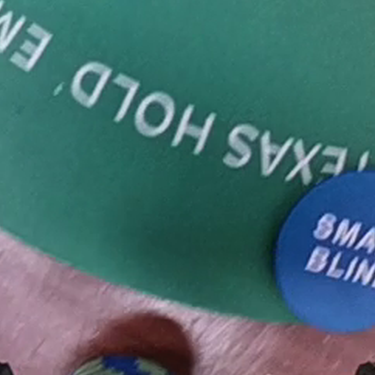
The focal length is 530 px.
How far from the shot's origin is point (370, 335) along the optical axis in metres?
0.16

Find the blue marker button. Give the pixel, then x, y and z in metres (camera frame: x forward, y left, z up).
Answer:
[354,248], at (0.143, -0.047, -0.018)

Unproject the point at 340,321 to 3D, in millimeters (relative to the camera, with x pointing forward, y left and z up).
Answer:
(148, -45, -40)

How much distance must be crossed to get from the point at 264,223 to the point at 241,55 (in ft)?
0.15

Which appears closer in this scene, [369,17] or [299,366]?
[369,17]

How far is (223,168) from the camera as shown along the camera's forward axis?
0.14 m

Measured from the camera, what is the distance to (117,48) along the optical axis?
0.13 meters

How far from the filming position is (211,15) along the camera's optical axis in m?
0.13

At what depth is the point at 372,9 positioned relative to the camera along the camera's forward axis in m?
0.13

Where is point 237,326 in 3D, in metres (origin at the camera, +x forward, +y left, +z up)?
(0.153, -0.015, -0.042)

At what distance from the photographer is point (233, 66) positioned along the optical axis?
133 mm

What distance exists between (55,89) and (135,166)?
0.03 meters

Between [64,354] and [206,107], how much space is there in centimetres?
8.6

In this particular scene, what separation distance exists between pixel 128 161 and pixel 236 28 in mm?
45

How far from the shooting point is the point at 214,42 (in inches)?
5.18

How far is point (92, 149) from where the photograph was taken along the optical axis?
136 mm
